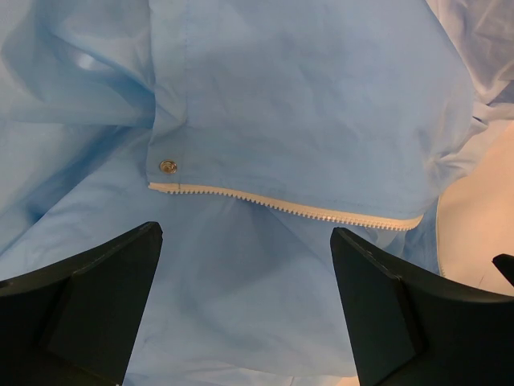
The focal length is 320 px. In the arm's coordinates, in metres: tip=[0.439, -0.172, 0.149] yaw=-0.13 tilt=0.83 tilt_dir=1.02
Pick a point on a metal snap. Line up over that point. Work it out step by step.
Metal snap: at (168, 167)
Spot straight below the gripper: (202, 205)
Gap right in the picture ~ -0.024 m
Gap up in the picture ~ 0.027 m
Picture right, in the arm's axes = (cos(yaw), sin(yaw)) = (cos(-0.13), sin(-0.13)) = (0.992, -0.130)
Picture up, in the arm's axes = (-sin(yaw), cos(yaw)) = (0.130, 0.992)
Move = gap right * picture right + gap up * picture up = -0.024 * (0.992, -0.130) + 0.027 * (0.130, 0.992) = (-0.020, 0.030) m
Goal = tip + move = (0.439, -0.172) + (-0.020, 0.030) = (0.419, -0.142) m
Length of the move = sqrt((-0.020)**2 + 0.030**2) = 0.036 m
Lined up before the move (within 0.02 m)? 0.036 >= 0.02, so no
